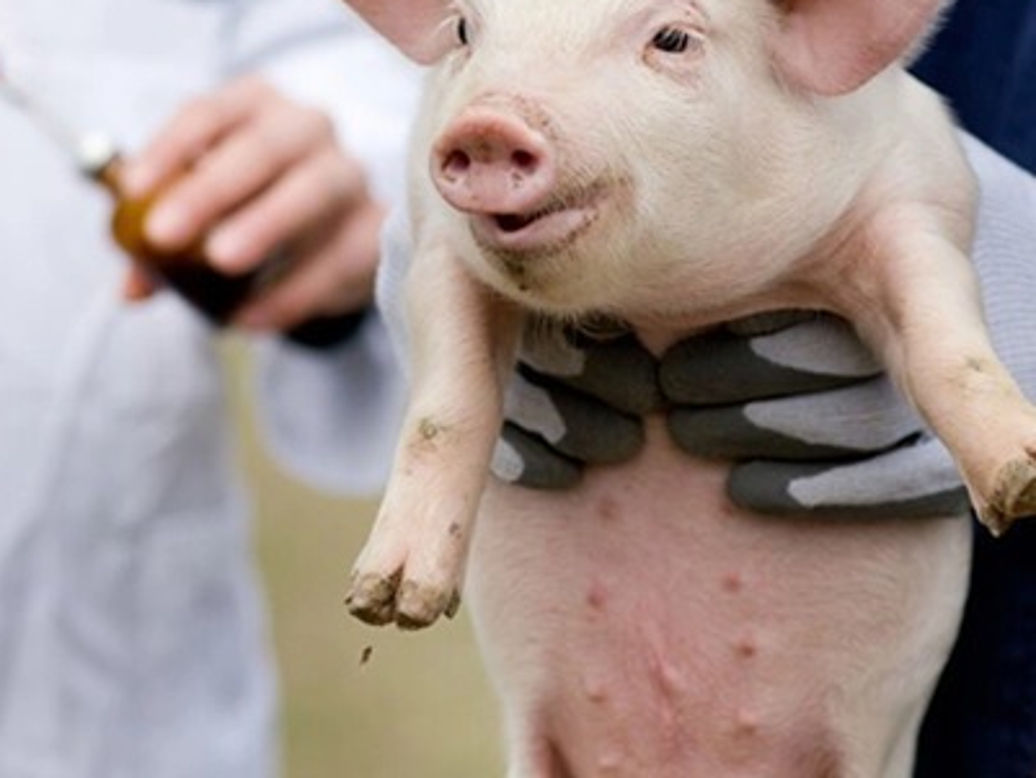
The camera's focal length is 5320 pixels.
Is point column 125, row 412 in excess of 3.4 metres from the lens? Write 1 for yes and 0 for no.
0
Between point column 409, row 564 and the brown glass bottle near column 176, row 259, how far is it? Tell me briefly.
Around 0.6 metres.
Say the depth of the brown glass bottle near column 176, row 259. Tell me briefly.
It's about 2.2 metres away.
